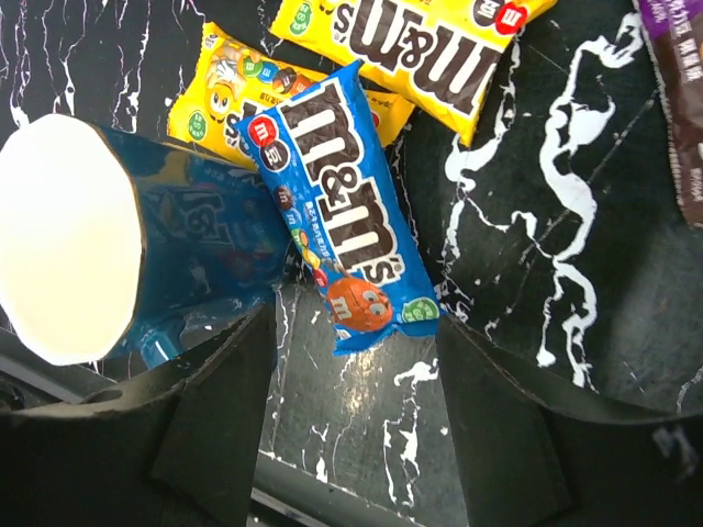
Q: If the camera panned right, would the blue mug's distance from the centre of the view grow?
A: yes
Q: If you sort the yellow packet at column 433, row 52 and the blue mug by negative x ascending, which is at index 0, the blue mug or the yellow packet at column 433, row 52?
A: the yellow packet
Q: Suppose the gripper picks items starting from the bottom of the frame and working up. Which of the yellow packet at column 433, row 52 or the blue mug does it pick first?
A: the blue mug
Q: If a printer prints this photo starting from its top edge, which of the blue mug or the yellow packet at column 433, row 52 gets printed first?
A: the yellow packet
